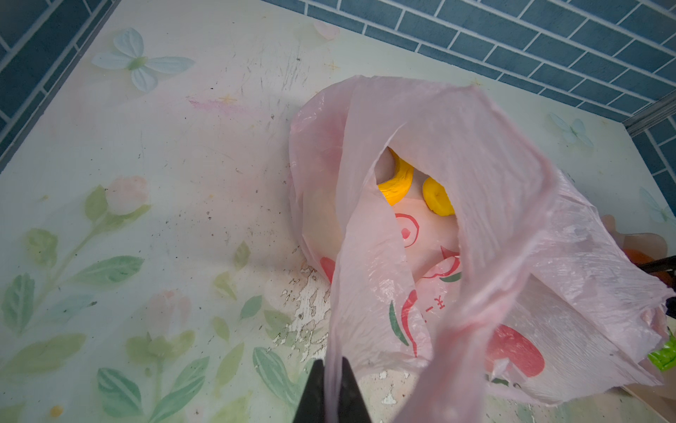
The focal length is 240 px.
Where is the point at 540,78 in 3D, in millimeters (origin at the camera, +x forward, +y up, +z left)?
(571, 343, -508)

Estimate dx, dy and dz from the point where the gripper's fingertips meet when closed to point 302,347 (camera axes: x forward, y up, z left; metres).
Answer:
(0.155, -0.063, 0.027)

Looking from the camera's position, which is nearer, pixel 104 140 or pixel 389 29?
pixel 104 140

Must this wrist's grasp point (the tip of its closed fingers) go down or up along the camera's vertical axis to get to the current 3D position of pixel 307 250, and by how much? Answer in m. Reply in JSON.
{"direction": "up", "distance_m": 0.029}

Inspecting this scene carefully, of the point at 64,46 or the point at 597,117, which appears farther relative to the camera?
the point at 597,117

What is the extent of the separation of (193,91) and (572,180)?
2.296 feet

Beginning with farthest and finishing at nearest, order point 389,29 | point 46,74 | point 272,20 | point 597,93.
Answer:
point 597,93 → point 389,29 → point 272,20 → point 46,74

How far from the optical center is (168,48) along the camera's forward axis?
1.170 feet

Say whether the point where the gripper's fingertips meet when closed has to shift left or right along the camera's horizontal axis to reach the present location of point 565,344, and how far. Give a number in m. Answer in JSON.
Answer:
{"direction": "right", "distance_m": 0.211}

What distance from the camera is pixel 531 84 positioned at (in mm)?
583

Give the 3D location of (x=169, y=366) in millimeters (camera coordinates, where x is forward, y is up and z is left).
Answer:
(219, -116, 147)

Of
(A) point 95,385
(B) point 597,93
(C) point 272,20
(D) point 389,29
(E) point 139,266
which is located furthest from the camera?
(B) point 597,93

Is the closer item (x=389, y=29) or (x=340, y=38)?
(x=340, y=38)

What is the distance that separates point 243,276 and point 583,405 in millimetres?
452

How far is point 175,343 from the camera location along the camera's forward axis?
0.741ft

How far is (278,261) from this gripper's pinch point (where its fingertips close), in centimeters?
19.2

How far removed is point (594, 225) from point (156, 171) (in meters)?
0.45

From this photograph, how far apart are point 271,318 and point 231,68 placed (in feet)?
1.17

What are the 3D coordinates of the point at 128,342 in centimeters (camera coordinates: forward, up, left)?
(21.8, -9.6, 18.5)

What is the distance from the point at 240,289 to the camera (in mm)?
256

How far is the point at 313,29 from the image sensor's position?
45.5cm

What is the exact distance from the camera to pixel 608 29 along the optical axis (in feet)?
1.58

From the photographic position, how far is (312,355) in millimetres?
249

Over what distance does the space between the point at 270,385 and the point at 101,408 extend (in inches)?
5.45

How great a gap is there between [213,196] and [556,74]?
792 millimetres

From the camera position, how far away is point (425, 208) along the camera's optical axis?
1.159 feet

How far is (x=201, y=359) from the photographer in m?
0.23
